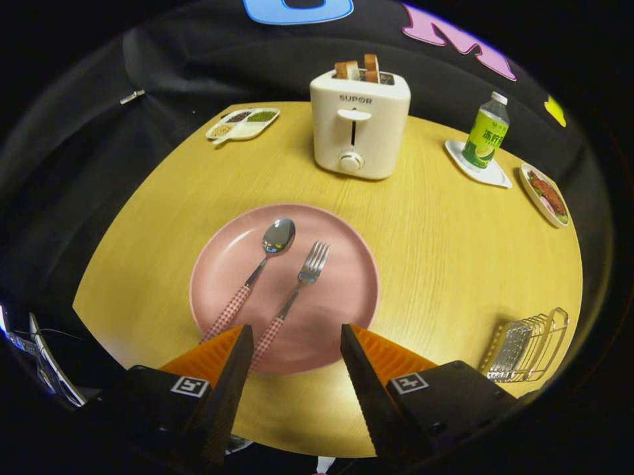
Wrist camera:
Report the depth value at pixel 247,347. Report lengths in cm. 12.3
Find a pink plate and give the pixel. 345,291
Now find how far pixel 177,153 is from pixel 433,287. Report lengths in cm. 59.6
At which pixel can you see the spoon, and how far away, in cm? 279,237, 24.8cm
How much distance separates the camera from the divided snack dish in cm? 42.8
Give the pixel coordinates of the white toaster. 360,125
